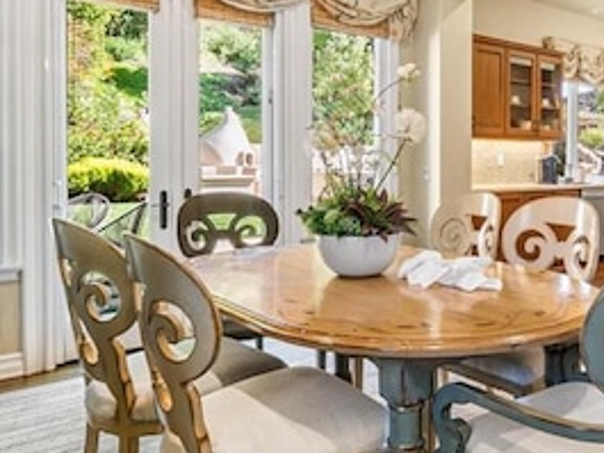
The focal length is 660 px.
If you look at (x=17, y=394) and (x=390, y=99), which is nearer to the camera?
(x=17, y=394)

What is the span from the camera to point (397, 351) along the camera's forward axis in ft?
4.70

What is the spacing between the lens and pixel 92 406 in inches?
82.0

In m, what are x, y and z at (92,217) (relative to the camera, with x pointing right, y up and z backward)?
(-1.11, 0.06, -4.15)

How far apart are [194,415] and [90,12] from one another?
10.3ft

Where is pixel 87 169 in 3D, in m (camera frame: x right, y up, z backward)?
(-1.14, 0.33, -4.14)

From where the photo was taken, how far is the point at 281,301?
1928 millimetres

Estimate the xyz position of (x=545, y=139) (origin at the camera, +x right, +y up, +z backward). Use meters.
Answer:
(2.54, 0.91, -6.53)

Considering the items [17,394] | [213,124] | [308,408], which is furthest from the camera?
[213,124]

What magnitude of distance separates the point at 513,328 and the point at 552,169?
556cm

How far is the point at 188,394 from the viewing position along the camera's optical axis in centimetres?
154

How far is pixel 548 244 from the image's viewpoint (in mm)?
2468

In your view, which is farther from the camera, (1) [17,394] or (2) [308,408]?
(1) [17,394]

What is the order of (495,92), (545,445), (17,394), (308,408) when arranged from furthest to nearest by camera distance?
(495,92), (17,394), (308,408), (545,445)

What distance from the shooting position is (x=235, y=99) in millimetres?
4500

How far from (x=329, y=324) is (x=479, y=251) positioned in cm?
128

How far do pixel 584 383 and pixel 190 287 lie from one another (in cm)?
108

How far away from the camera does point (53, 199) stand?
4026 mm

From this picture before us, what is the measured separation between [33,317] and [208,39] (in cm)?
187

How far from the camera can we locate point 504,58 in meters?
6.09

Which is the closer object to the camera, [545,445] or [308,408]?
[545,445]

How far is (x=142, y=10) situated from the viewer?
4.15 meters

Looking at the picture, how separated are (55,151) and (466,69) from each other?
2.83 meters
